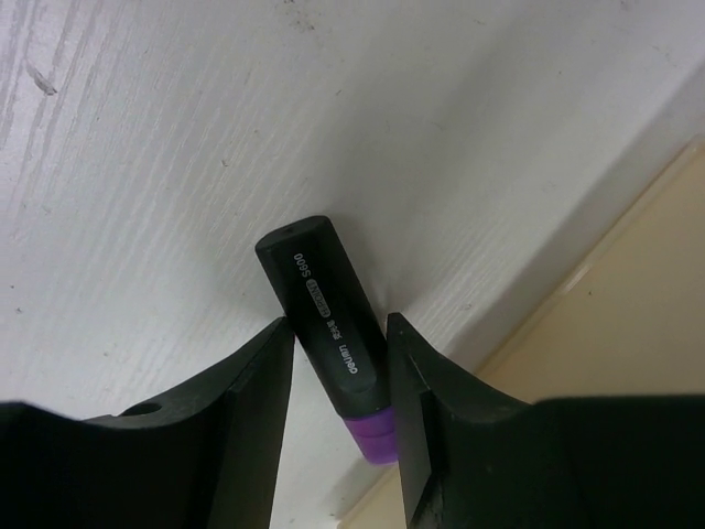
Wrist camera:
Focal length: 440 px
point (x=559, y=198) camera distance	14 cm
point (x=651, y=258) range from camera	13 cm
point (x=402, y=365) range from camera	10 cm
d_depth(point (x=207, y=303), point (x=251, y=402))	5 cm
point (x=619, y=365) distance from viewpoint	13 cm
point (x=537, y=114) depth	12 cm
